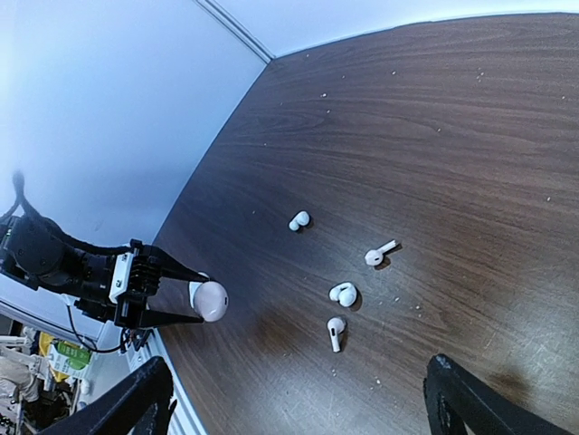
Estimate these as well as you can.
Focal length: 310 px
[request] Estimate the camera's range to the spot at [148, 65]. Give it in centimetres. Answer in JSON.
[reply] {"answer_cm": 67.5}
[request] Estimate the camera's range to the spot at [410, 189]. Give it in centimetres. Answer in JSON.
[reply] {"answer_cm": 30.3}
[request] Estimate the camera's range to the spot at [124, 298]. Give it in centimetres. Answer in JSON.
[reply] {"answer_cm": 28.0}
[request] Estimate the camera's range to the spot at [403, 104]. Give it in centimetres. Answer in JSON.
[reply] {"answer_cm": 36.5}
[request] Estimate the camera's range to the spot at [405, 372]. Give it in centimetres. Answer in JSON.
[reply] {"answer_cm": 21.9}
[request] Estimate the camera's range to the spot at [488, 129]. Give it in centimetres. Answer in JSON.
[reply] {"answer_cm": 26.5}
